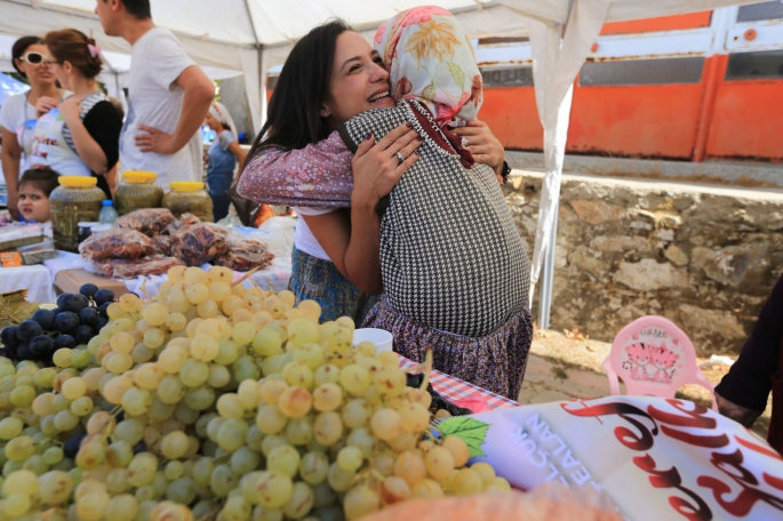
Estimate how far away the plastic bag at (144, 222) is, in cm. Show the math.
Edge pixels: (113, 223), (174, 221)
True size ≈ 28.3 cm
Size in the image = sqrt((174 - 113)^2 + (223 - 221)^2) = 61 px
Focal length ≈ 480 px
Depth = focal length * true size / size in the image = 480 * 28.3 / 61 = 222.7 cm
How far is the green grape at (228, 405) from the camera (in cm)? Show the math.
Edge pixels: (216, 408), (243, 408)
True size ≈ 2.6 cm
Size in the image = 243 - 216 = 27 px
Depth = focal length * true size / size in the image = 480 * 2.6 / 27 = 46.2 cm
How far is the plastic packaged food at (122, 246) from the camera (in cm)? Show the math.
Edge pixels: (79, 249), (153, 247)
True size ≈ 30.2 cm
Size in the image = sqrt((153 - 79)^2 + (249 - 247)^2) = 74 px
Depth = focal length * true size / size in the image = 480 * 30.2 / 74 = 195.9 cm
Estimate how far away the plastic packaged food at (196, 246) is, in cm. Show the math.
Edge pixels: (172, 243), (227, 243)
True size ≈ 23.9 cm
Size in the image = 227 - 172 = 55 px
Depth = focal length * true size / size in the image = 480 * 23.9 / 55 = 208.6 cm
